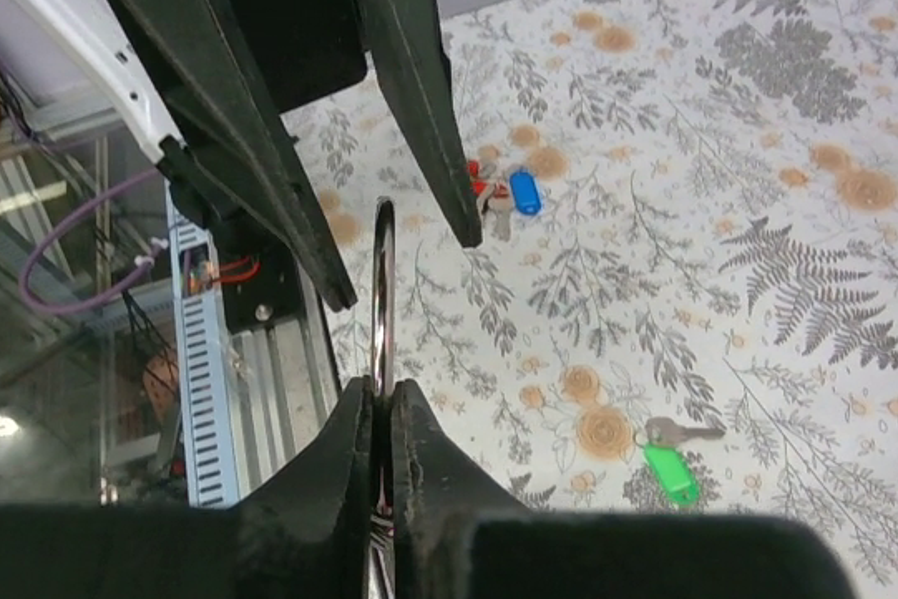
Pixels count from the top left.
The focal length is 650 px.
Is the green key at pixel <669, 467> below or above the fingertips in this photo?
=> In the photo, the green key at pixel <669, 467> is below the fingertips.
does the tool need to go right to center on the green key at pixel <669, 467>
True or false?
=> true
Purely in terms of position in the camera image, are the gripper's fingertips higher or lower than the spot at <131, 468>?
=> In the camera image, the gripper's fingertips appear higher than the spot at <131, 468>.
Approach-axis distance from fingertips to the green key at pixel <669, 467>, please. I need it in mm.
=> 125 millimetres or so.
